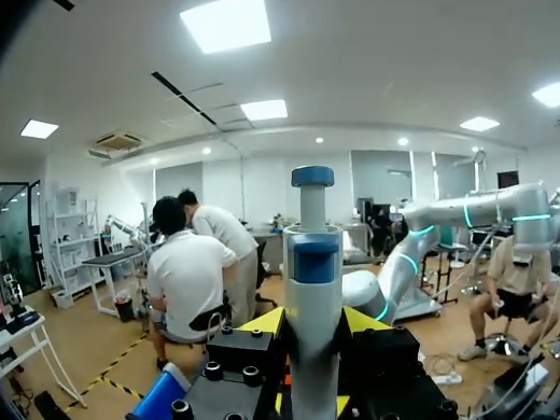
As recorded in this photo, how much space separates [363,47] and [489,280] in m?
2.216

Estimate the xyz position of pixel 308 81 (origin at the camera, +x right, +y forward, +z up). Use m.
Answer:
(0.277, 2.287, 1.463)

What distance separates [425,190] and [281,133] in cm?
408.9

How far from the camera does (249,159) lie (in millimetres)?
5495

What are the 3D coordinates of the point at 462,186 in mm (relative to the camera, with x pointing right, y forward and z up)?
(5075, 4921, 745)

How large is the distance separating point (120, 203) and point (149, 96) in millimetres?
3593

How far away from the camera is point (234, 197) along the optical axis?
18.173 feet

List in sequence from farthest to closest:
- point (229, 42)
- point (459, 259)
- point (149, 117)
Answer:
point (459, 259) → point (149, 117) → point (229, 42)

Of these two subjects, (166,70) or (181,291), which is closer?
(181,291)

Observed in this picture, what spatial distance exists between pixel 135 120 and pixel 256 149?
2859 mm

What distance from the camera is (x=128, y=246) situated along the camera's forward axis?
10.875 ft

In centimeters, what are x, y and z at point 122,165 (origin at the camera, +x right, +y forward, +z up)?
(-378.5, 442.5, 109.3)

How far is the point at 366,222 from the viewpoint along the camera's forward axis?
490.6cm

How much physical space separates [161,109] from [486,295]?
155.48 inches

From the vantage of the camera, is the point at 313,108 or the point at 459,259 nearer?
the point at 313,108

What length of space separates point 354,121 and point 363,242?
2.590 m

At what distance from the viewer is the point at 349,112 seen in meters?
3.230

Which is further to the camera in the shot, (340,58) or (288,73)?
(288,73)

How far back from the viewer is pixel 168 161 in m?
5.104

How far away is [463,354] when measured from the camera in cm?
107.1

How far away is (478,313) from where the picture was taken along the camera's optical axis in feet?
3.566

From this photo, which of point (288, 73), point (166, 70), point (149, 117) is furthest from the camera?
point (149, 117)

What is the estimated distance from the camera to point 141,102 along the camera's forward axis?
219.2 centimetres
